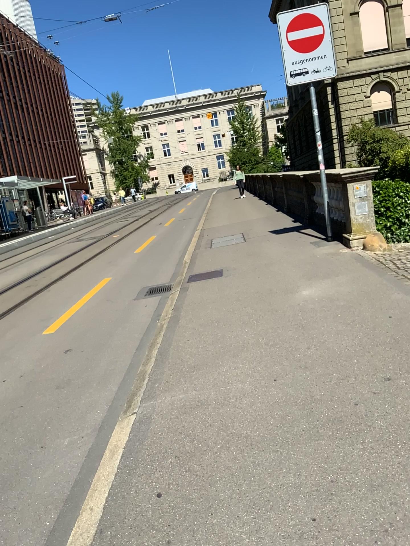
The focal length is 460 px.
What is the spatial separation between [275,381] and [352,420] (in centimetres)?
67

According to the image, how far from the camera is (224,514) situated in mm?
1938

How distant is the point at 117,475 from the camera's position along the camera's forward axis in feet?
7.75

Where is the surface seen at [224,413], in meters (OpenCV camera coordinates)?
(0.11, 0.85, 2.74)

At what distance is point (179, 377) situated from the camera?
332 cm

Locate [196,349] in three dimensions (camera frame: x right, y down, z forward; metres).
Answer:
(-0.08, 0.64, 3.74)

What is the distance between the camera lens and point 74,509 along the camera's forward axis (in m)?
2.26

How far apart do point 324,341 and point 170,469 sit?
5.32 ft

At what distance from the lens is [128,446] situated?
2.61 metres

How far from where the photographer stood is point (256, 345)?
360 centimetres

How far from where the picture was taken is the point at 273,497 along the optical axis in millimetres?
1975

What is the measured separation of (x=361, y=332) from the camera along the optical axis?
348cm

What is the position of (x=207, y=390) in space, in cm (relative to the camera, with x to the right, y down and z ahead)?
(1, 80, 307)

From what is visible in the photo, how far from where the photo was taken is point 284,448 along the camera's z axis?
230 cm

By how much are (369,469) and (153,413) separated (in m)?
1.37
